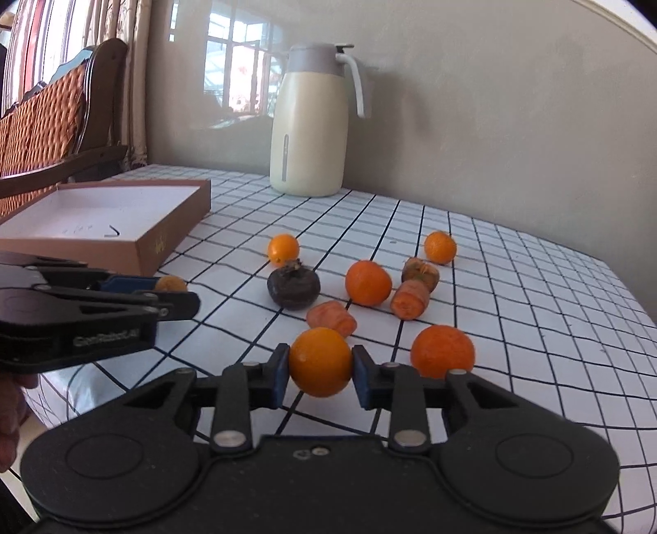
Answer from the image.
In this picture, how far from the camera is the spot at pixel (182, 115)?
Roughly 67.7 centimeters
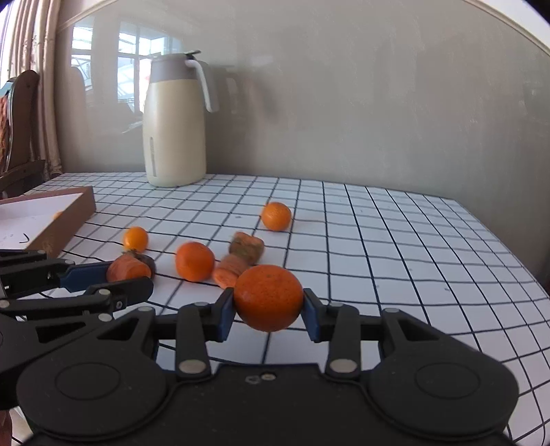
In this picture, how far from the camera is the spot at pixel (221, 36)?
Roughly 45.6 centimeters
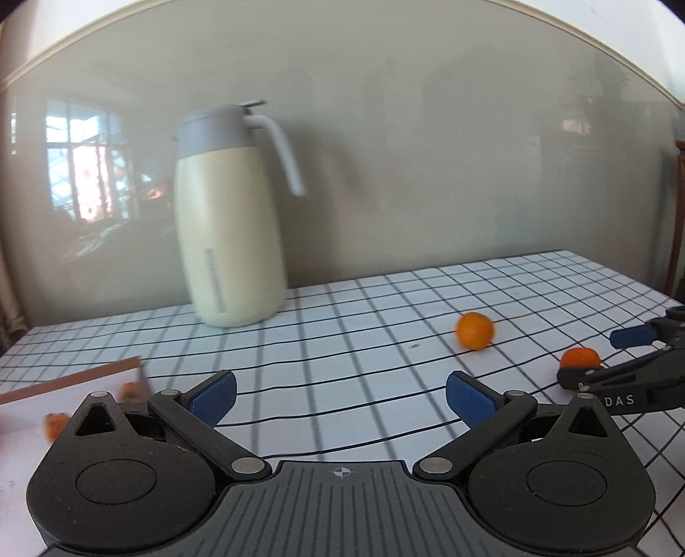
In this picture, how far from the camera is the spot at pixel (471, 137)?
Roughly 49.5 centimeters
